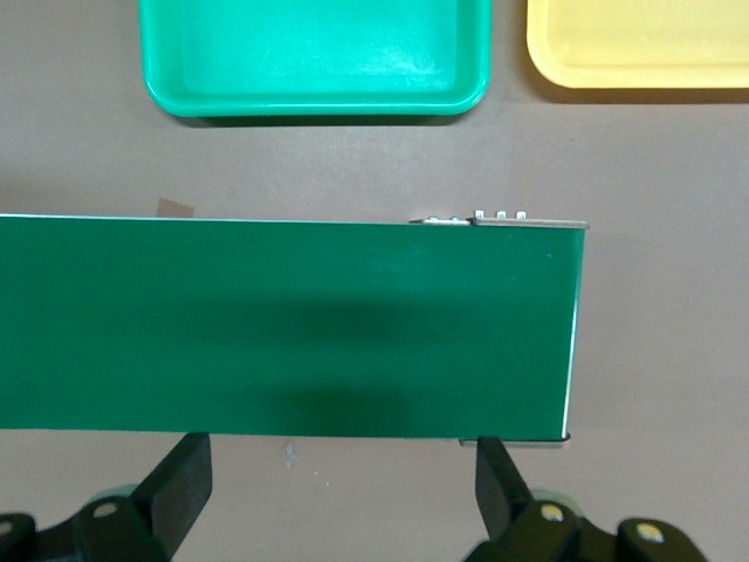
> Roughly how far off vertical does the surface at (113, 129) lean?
About 90 degrees
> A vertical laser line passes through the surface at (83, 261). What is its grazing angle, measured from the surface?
About 90 degrees
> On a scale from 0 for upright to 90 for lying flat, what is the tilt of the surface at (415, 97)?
About 36 degrees
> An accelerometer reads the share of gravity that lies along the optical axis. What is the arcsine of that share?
About 82 degrees
